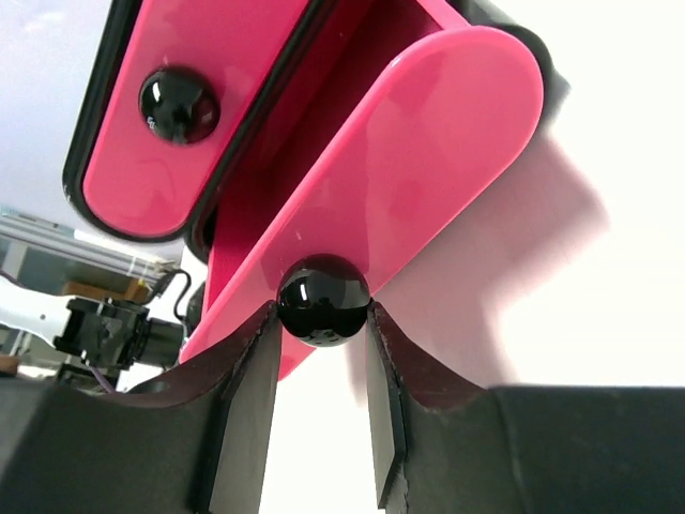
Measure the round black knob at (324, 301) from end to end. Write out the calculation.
Real size: about 3.0 cm
Edges: (324, 255), (324, 346)
Size in pixels = 346 - 255 = 91 px
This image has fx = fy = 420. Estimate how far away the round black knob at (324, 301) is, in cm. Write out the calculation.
Distance = focal length * real size / size in pixels = 420 * 3.0 / 91 = 13.8 cm
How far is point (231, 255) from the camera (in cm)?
24.2
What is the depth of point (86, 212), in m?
0.212
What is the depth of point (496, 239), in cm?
20.7
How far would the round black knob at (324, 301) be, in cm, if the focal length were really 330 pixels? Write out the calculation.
Distance = focal length * real size / size in pixels = 330 * 3.0 / 91 = 10.9 cm
